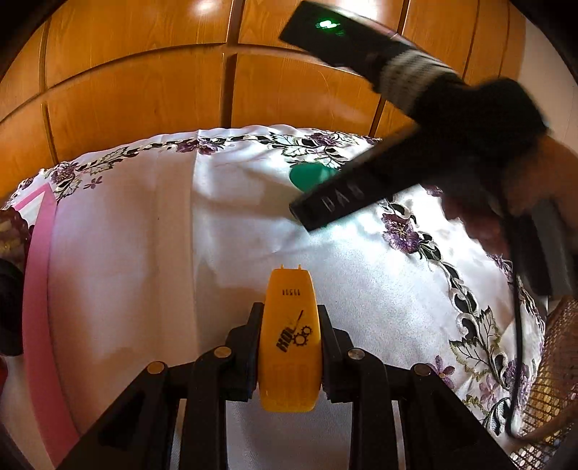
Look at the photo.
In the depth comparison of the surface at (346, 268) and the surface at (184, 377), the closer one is the surface at (184, 377).
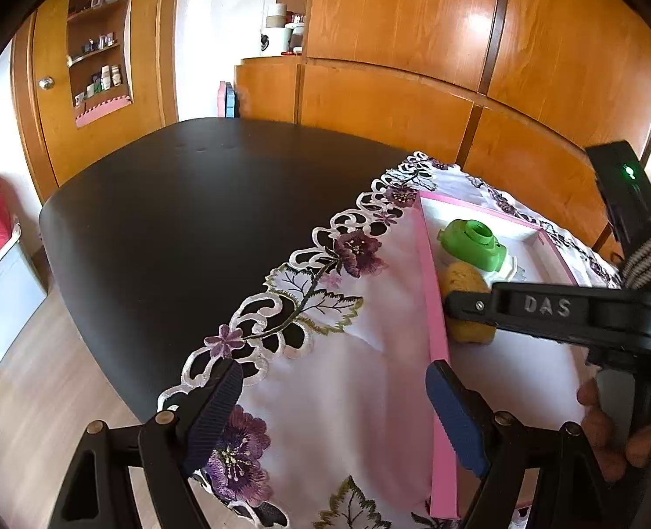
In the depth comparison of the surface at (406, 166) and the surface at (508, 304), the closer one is the surface at (508, 304).
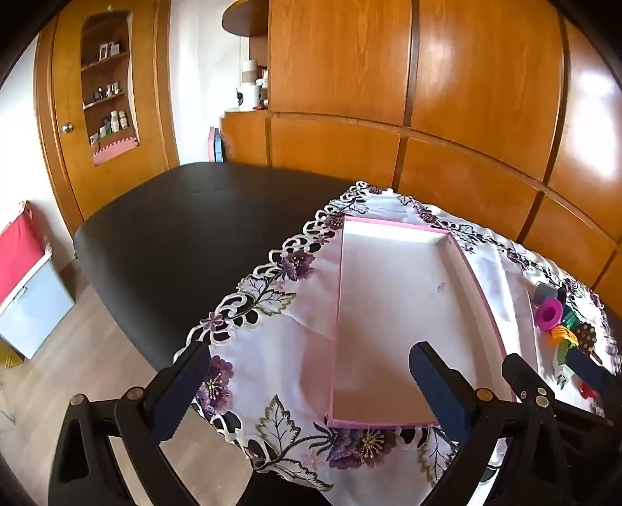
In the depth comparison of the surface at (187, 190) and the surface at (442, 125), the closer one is the surface at (442, 125).
